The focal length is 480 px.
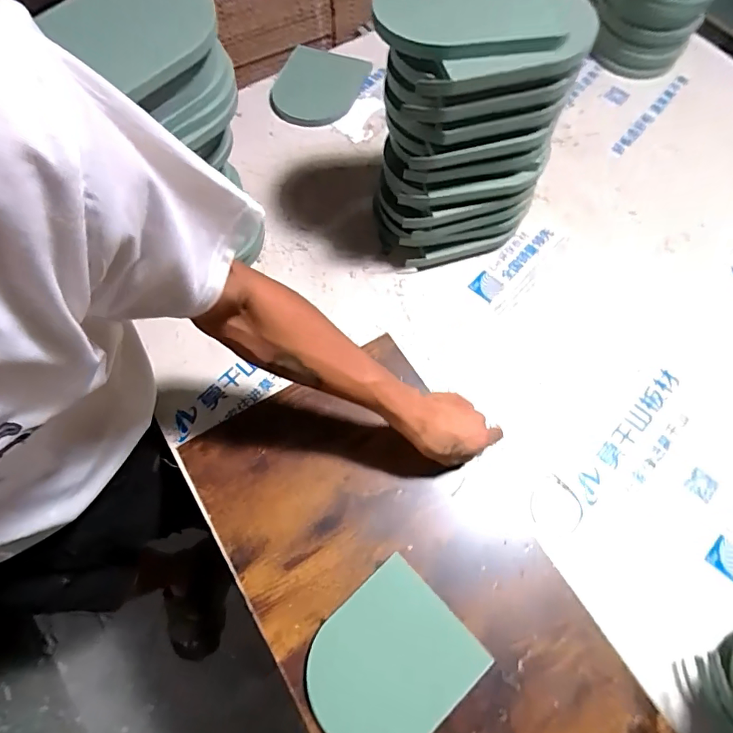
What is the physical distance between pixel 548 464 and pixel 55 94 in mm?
596

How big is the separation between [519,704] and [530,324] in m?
0.46

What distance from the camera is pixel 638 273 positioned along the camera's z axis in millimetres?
725

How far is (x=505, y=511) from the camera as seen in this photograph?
0.58 m

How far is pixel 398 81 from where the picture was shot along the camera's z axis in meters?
0.53

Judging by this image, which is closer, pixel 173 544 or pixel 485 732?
pixel 485 732

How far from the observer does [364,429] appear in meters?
0.61

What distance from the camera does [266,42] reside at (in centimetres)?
115.3

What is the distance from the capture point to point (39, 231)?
0.581 feet

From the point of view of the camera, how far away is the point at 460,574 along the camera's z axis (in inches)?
21.52

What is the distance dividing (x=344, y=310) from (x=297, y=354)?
252 mm

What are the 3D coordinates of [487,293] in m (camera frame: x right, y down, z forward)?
(0.171, -0.104, 0.709)

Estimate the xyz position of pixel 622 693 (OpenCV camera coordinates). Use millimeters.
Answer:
(265, 344, 508)

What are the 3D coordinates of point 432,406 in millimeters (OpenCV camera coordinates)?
(71, 45, 533)

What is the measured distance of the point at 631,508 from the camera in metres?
0.59

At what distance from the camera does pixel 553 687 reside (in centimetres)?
51.0

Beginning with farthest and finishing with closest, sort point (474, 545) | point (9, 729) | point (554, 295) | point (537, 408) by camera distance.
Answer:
point (9, 729) > point (554, 295) > point (537, 408) > point (474, 545)

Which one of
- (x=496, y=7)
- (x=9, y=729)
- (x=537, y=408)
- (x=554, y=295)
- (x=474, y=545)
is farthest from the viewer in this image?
(x=9, y=729)

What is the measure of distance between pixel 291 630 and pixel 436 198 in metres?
0.54

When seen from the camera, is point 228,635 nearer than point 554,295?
No

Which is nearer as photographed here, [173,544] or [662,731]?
[662,731]

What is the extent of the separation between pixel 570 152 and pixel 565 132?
1.47 inches

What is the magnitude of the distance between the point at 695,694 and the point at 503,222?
588mm
